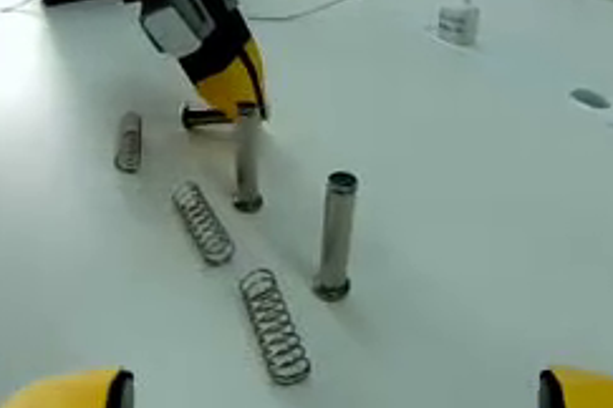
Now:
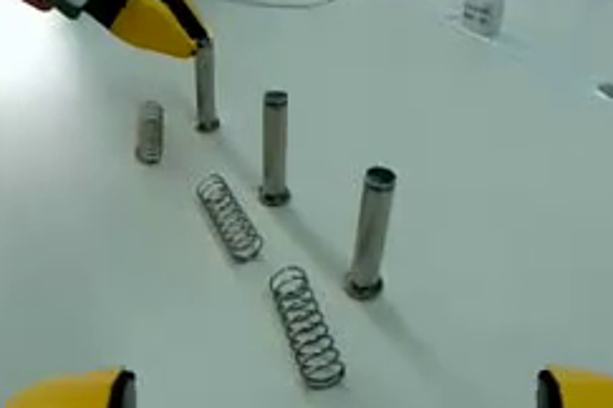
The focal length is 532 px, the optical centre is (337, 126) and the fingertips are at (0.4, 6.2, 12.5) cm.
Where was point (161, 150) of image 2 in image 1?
[139, 159]
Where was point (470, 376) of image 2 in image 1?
[435, 373]
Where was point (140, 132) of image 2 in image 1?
[119, 142]
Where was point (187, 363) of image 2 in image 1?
[163, 362]
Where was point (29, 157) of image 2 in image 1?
[15, 166]
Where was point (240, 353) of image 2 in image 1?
[212, 352]
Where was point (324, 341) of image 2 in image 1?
[291, 339]
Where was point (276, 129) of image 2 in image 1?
[249, 138]
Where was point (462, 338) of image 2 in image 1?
[428, 337]
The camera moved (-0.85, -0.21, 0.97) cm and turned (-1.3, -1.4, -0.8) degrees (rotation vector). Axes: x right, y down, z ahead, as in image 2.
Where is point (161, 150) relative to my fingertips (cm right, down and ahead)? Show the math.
Match in image 1: (139, 159)
Lens distortion: small
Corrected for the turn = (139, 159) rotated by (1.3, 1.4, 0.8) degrees = (154, 144)
Disparity in x = 154 - 161 = -7 px, too small to triangulate
Estimated depth ≈ 29.6 cm
Right of the camera ≈ -10.2 cm
Down from the camera ≈ 1.4 cm
From the fingertips = (right, down, depth) - fingertips = (-10.2, 1.4, 29.6) - (0.4, 6.2, 12.5) = (-10.6, -4.8, 17.1) cm
Would the fingertips close on that exact spot? no
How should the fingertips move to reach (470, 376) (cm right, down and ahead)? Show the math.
Match in image 1: (435, 373)
Lens distortion: too large to triangulate
Estimated depth ≈ 17.8 cm
Right of the camera ≈ 5.0 cm
Down from the camera ≈ 9.3 cm
From the fingertips = (right, down, depth) - fingertips = (5.0, 9.3, 17.8) - (0.4, 6.2, 12.5) = (4.6, 3.1, 5.3) cm
Would the fingertips close on that exact spot? no
